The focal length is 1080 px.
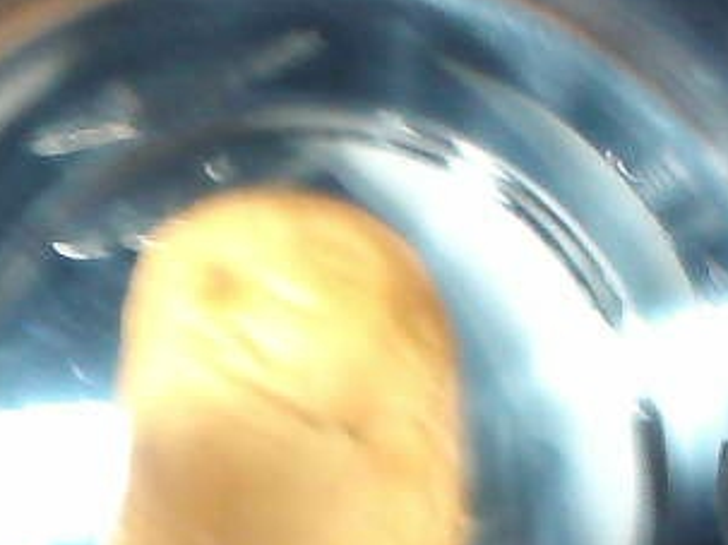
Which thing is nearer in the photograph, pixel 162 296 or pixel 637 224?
pixel 162 296

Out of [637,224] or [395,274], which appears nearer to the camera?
[395,274]

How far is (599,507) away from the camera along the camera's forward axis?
20.7 cm

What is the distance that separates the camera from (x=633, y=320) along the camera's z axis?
0.200 m

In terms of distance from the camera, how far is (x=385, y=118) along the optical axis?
0.666ft

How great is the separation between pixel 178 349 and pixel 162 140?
67 mm

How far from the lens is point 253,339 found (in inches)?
5.70

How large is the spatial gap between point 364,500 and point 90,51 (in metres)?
0.093

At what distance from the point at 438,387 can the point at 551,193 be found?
0.062 m

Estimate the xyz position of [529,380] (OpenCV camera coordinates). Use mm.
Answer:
(32, 21, 211)

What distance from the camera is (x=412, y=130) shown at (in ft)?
0.666

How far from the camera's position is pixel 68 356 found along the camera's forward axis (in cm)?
20.4

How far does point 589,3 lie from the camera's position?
170mm

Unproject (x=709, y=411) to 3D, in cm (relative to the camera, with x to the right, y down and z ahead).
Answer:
(6.1, 2.4, 19.4)

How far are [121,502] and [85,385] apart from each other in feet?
0.202

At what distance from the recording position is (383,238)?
157mm

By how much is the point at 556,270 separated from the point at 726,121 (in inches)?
1.94

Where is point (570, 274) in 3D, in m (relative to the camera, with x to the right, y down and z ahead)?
(0.039, 0.000, 0.205)

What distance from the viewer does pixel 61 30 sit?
181mm

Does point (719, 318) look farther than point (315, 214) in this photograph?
Yes

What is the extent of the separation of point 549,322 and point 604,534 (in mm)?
40
